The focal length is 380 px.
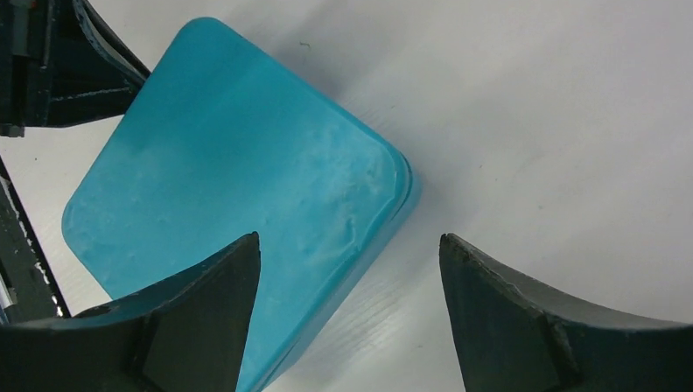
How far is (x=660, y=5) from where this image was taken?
225 millimetres

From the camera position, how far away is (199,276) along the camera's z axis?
98 millimetres

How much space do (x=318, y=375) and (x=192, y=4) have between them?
1.036 ft

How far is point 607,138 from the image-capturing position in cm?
22.7

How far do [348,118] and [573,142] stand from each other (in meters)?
0.143

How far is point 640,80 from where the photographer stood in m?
0.225

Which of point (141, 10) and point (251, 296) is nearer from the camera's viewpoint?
point (251, 296)

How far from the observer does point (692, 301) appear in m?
0.209

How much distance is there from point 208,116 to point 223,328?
16.3 centimetres

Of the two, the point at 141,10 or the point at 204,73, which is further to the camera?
the point at 141,10

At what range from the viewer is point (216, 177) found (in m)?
0.229

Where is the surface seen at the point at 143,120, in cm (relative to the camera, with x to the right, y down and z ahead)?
(-13.3, -5.0, 24.9)

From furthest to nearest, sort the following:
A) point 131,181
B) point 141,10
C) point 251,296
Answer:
point 141,10 > point 131,181 > point 251,296

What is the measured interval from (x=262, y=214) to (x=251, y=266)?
0.282 feet

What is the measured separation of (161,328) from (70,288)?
1.126 feet

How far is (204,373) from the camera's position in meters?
0.093

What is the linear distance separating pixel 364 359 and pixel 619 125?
8.71 inches

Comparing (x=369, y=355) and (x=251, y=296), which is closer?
(x=251, y=296)

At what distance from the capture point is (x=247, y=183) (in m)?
0.223

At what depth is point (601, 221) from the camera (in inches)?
8.85

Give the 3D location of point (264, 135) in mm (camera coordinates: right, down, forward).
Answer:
(-48, -36, 223)

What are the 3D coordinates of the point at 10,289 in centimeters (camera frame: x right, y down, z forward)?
(-31.6, 8.7, 35.7)

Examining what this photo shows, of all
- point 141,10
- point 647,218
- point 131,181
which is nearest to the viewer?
point 647,218
